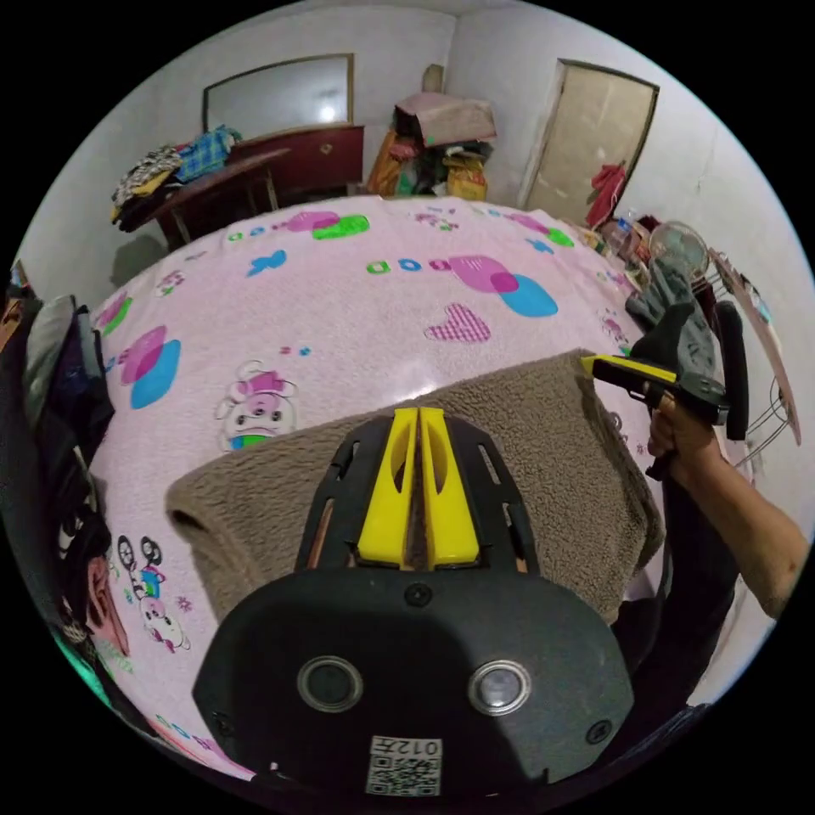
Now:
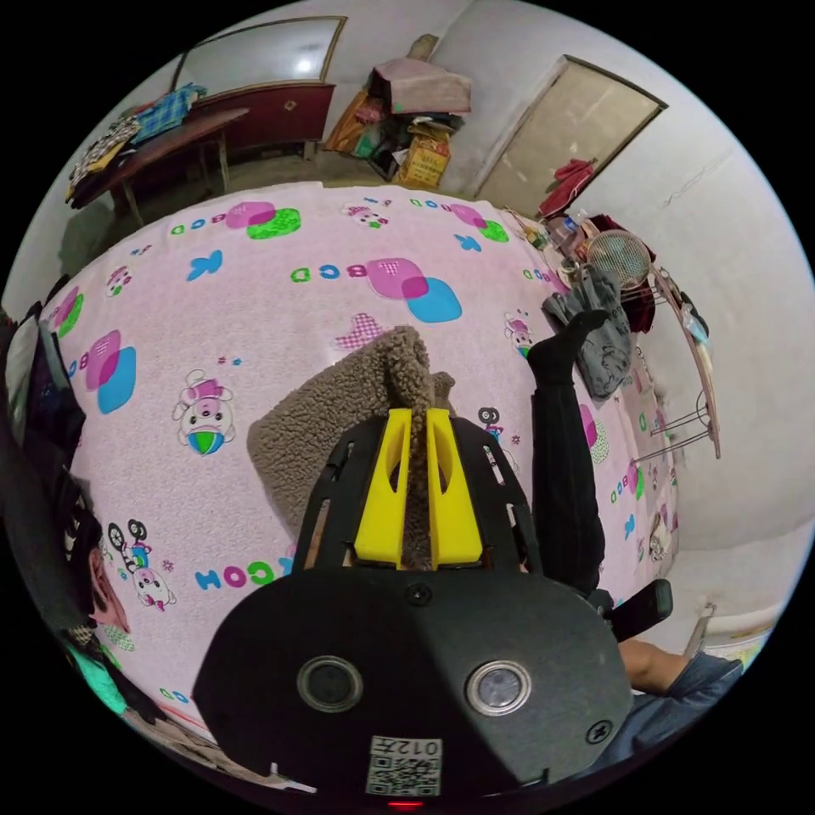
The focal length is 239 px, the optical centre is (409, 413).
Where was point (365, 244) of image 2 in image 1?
[441, 243]
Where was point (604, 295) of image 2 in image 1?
[678, 288]
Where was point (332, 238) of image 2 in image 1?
[406, 238]
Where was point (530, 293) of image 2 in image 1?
[610, 293]
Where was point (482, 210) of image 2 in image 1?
[541, 219]
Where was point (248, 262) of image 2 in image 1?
[316, 258]
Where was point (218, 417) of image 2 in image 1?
[275, 417]
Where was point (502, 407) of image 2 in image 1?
[622, 411]
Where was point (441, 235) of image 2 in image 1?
[513, 238]
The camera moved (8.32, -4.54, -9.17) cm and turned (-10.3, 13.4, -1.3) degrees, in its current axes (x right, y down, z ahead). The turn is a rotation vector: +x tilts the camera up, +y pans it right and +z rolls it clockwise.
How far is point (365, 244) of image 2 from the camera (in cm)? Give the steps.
Same point in image 1: (441, 243)
Lens distortion: too large to triangulate
Depth by eye ≈ 44.8 cm
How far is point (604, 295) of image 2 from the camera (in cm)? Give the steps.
Same point in image 1: (678, 288)
Lens distortion: too large to triangulate
Depth by eye ≈ 54.4 cm
